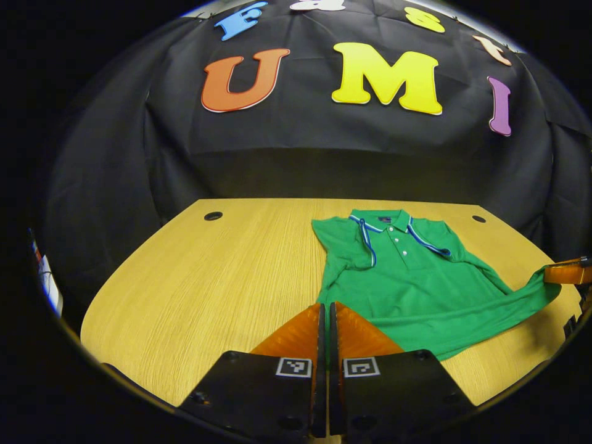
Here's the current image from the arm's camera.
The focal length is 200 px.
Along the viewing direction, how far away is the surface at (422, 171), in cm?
That's 49.8 centimeters.
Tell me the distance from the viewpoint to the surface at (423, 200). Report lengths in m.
The surface at (423, 200) sits about 0.547 meters away.
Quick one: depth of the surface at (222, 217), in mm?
About 501 millimeters from the camera.
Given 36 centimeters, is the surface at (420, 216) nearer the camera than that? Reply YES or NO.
NO
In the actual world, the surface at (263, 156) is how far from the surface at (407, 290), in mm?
Straight line: 526 millimeters.
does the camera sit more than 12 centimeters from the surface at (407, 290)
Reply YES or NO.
YES
